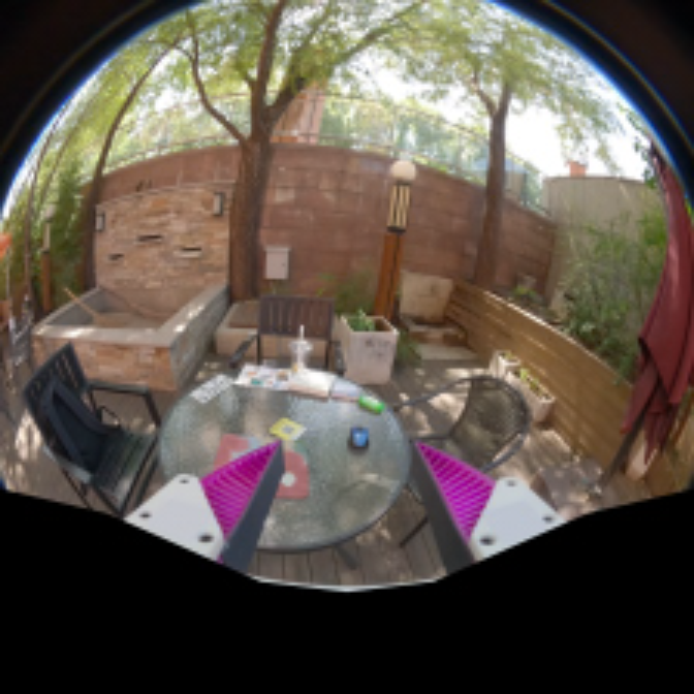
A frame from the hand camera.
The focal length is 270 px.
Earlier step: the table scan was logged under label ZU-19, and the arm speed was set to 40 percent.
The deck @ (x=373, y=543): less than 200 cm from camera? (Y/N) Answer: Y.
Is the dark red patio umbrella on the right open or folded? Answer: folded
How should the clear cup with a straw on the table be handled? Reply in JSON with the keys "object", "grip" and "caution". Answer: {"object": "clear cup with a straw", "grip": "hold the sides gently", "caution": "keep it upright and avoid squeezing it or bumping the straw"}
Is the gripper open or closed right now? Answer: The gripper is open, with a wide gap between its two fingers.
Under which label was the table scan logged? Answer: ZU-19
